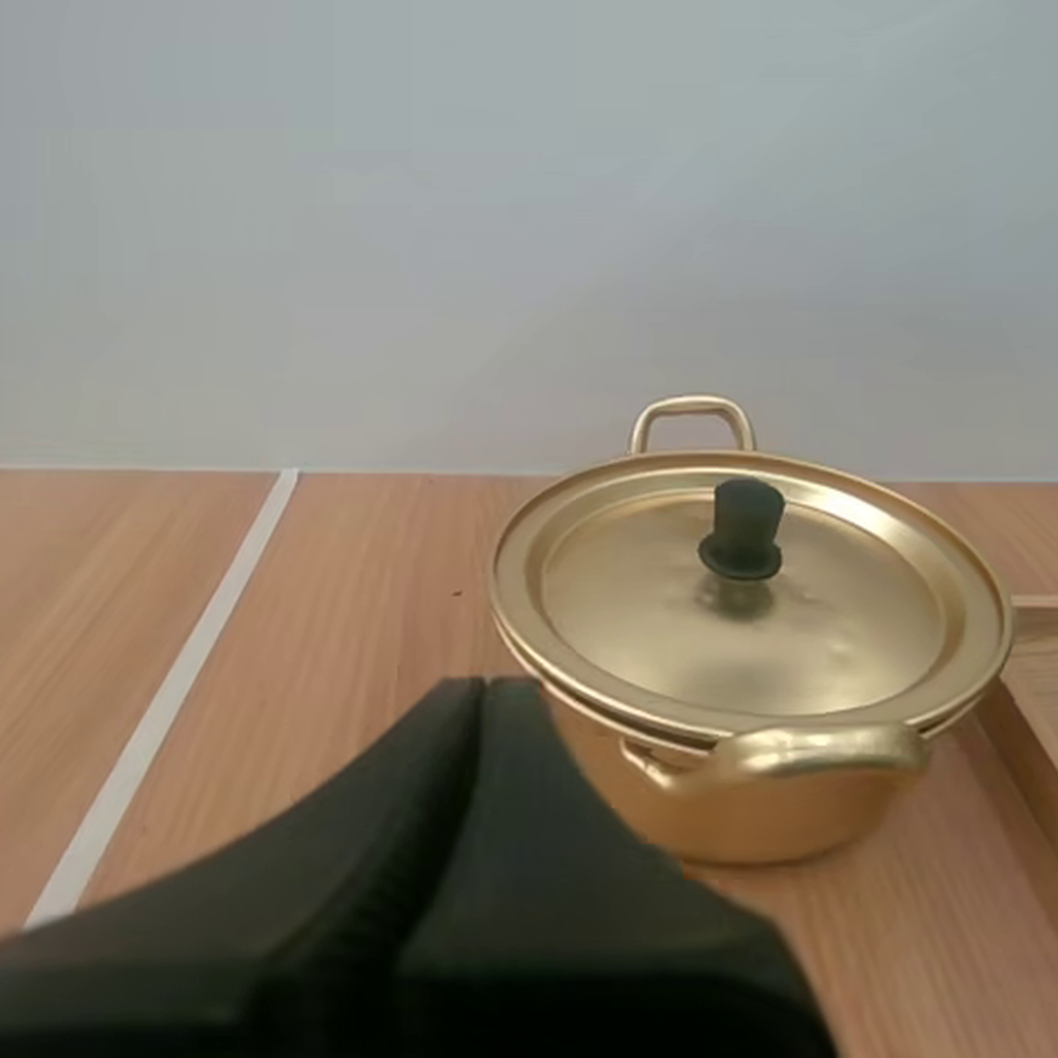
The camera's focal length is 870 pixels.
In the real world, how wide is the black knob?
0.02 m.

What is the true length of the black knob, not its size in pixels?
0.03 m.

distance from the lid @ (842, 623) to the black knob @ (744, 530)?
0.04 m.

